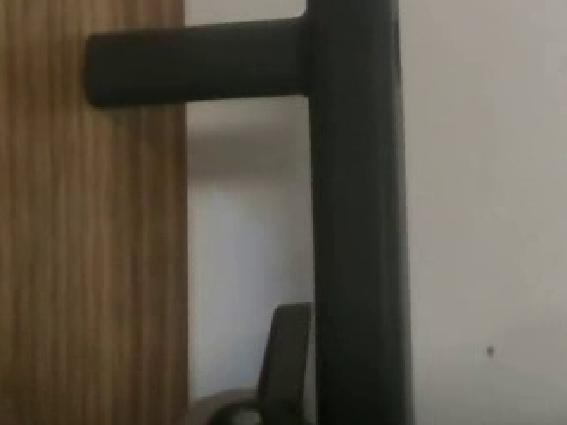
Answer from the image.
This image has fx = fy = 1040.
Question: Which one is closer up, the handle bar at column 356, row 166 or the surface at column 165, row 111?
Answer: the handle bar at column 356, row 166

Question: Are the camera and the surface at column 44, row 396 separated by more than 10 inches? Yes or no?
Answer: no

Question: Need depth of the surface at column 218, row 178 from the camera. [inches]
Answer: 9.8 inches

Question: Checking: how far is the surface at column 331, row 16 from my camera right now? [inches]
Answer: 6.8 inches

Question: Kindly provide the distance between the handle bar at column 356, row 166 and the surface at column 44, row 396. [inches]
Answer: 2.4 inches

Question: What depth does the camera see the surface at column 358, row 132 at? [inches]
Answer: 6.7 inches

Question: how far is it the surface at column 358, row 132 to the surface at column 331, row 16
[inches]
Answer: 0.8 inches

